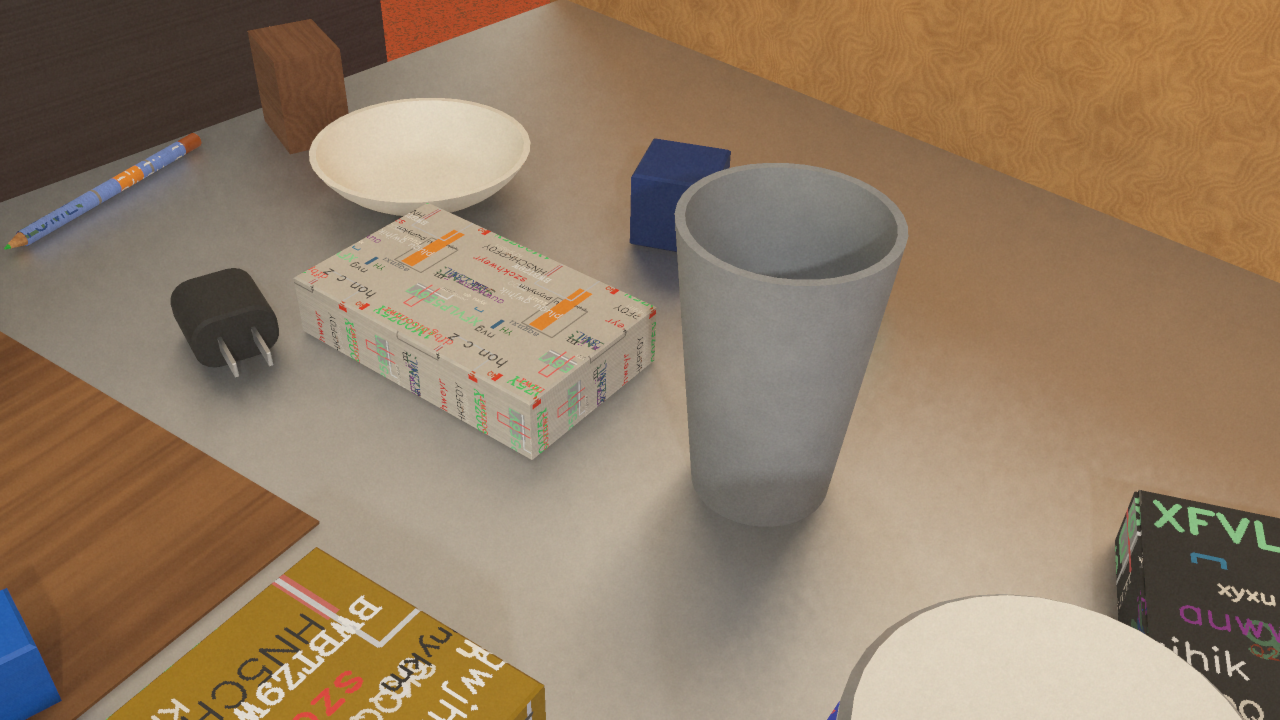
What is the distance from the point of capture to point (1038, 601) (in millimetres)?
204

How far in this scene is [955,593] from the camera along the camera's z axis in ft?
1.205

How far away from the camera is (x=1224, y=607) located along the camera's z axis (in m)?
0.335

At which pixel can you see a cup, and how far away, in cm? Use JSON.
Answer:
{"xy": [778, 332], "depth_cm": 32.8}

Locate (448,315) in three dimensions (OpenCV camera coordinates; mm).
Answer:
(-70, -16, 430)

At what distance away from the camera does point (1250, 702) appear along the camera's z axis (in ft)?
1.016

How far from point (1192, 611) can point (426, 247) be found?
0.979 ft

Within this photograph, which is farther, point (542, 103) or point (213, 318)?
point (542, 103)

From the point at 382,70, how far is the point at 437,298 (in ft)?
0.866

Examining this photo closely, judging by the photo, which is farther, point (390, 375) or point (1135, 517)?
point (390, 375)

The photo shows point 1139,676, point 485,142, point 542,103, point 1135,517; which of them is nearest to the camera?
point 1139,676

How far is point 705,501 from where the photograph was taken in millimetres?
394

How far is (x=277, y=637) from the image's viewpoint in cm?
25.6

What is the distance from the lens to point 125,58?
2.574 feet

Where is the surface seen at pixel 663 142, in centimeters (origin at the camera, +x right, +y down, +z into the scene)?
(1.0, -9.6, 52.0)

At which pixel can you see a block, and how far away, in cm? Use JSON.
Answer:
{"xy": [666, 187], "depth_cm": 49.6}

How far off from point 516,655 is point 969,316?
0.802 ft

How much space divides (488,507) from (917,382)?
0.172 metres

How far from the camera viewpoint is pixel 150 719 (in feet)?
0.785
